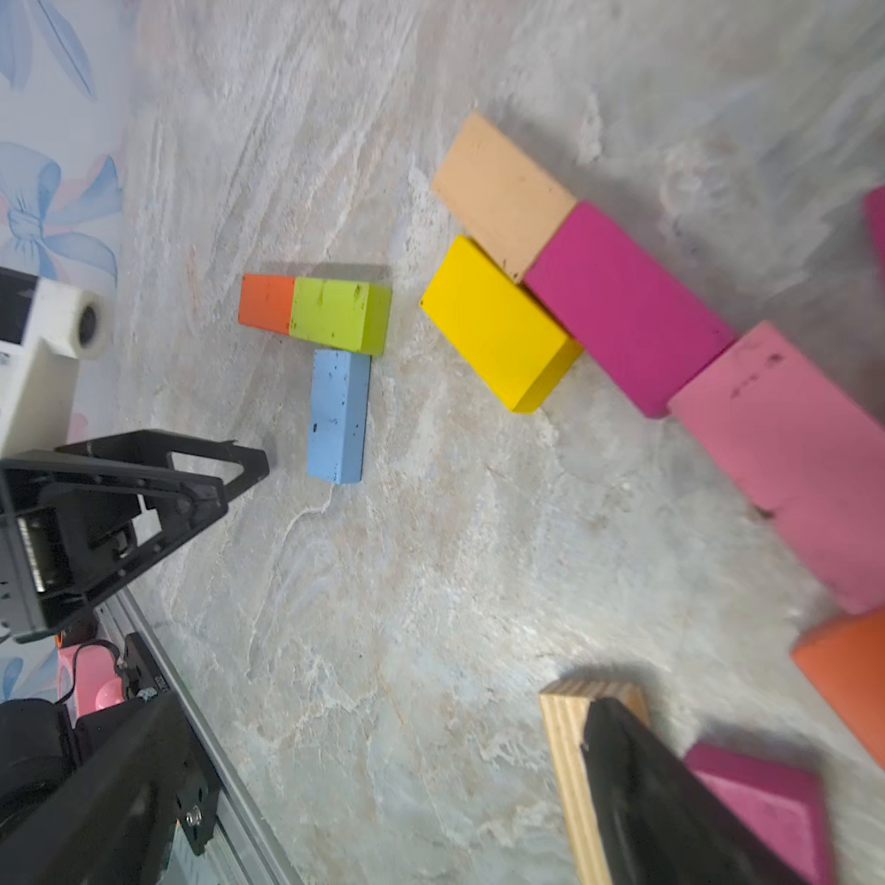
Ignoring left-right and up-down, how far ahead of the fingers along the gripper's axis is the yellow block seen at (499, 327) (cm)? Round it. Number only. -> 11
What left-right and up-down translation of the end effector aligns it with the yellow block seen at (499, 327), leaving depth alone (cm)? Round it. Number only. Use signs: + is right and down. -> 4, -4
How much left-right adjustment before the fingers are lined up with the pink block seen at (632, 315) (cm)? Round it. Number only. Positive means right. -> 7
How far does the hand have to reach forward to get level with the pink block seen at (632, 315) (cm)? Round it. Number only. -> 8
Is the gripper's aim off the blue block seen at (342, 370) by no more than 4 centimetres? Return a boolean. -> true
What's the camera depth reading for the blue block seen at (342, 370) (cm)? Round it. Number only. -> 24
